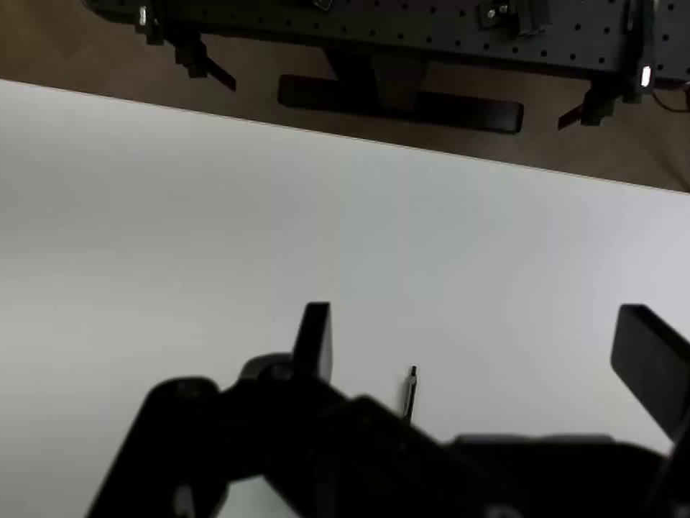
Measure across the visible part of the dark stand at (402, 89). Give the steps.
True size: about 60.4 cm
Edge pixels: (286, 75), (518, 103)
Size in the image = sqrt((518 - 286)^2 + (103 - 75)^2) = 234 px
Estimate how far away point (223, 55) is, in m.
1.45
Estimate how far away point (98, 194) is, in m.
0.63
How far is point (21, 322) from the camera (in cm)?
64.9
